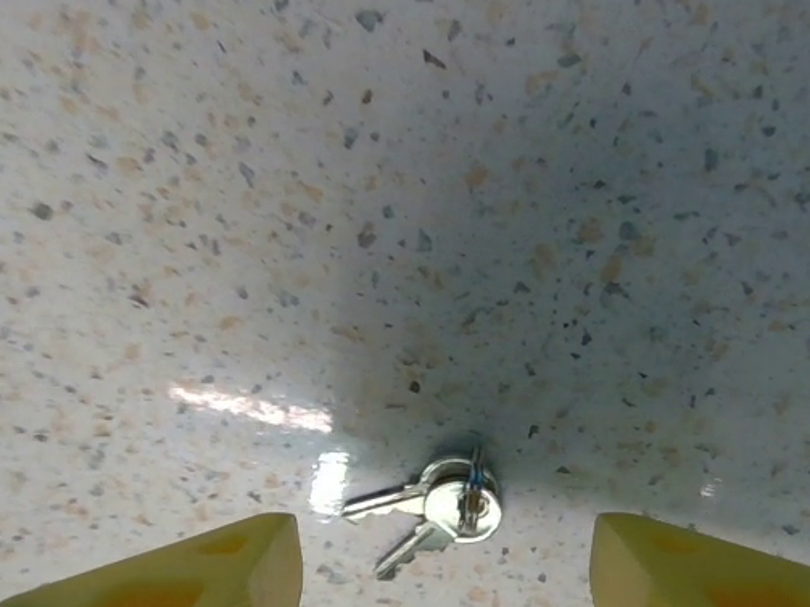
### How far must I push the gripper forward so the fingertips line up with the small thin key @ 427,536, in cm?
That'd be 2.0 centimetres.

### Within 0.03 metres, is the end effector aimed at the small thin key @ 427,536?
yes

